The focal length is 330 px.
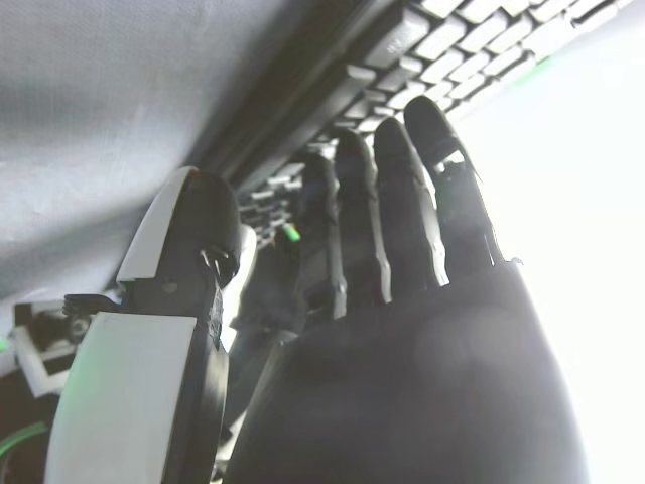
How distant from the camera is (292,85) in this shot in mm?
116

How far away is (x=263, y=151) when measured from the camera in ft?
0.48

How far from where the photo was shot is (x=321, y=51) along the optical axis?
0.346 feet

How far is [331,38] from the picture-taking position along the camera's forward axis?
0.10 metres

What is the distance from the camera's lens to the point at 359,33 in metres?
0.10

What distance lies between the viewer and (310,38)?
10.6 cm

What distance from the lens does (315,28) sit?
10.4 centimetres

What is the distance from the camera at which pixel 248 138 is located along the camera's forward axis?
13.8 cm
